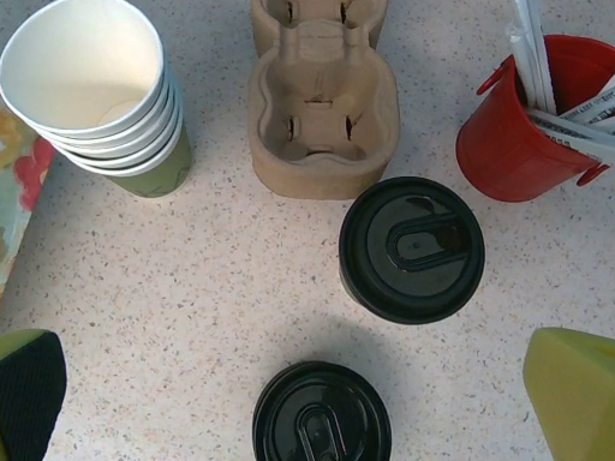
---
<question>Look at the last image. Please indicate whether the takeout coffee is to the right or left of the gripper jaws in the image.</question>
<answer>right</answer>
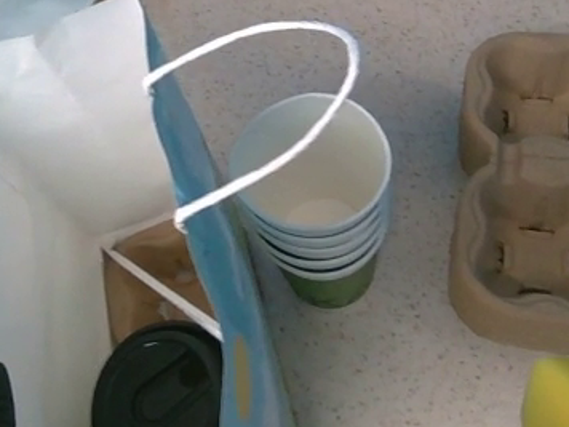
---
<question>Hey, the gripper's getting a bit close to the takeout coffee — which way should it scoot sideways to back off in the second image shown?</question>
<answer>right</answer>
